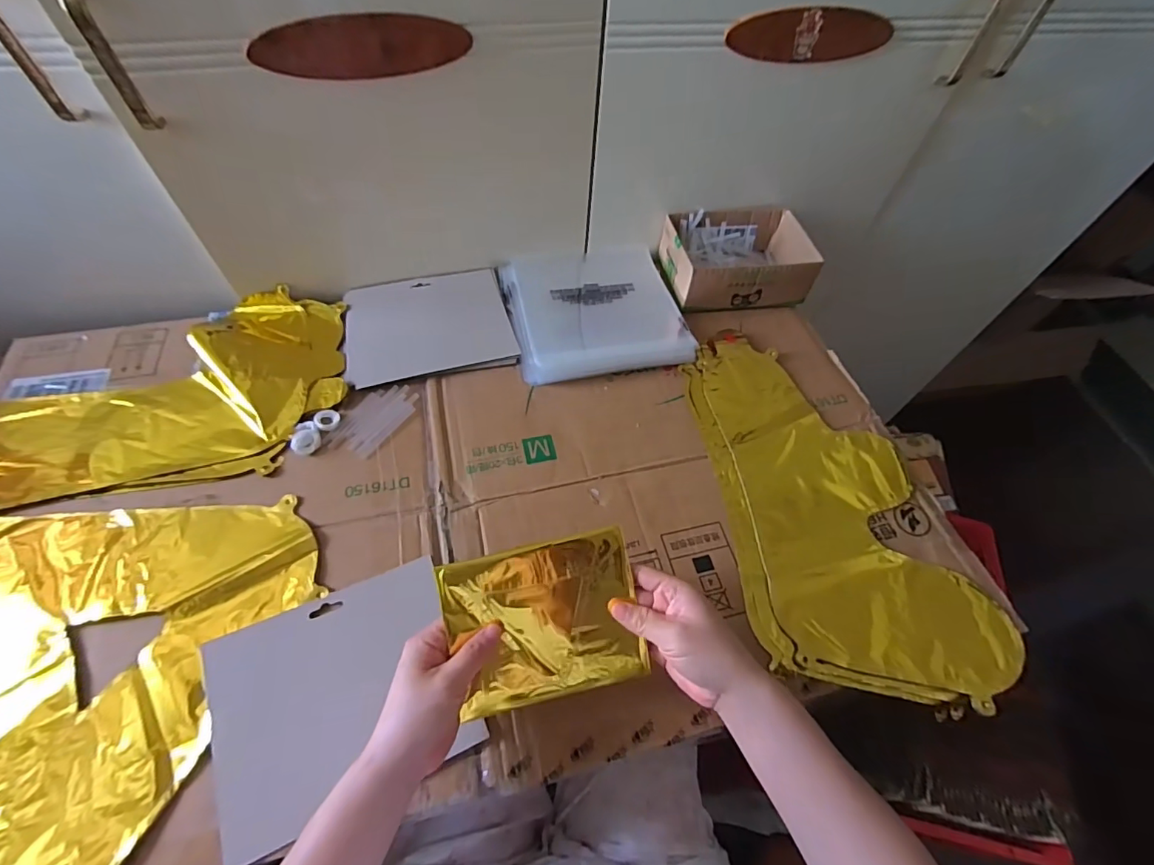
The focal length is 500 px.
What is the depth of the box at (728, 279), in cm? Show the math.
Endpoints: (660, 264), (822, 255)
Actual size ≈ 22.2 cm
Apparent size = √((822 - 660)² + (264 - 255)²) = 162 px
Depth = focal length × actual size / apparent size = 500 × 22.2 / 162 = 68.5 cm
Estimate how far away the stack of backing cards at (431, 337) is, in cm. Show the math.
Endpoints: (343, 349), (509, 320)
Actual size ≈ 21.3 cm
Apparent size = √((509 - 343)² + (349 - 320)²) = 169 px
Depth = focal length × actual size / apparent size = 500 × 21.3 / 169 = 63.0 cm
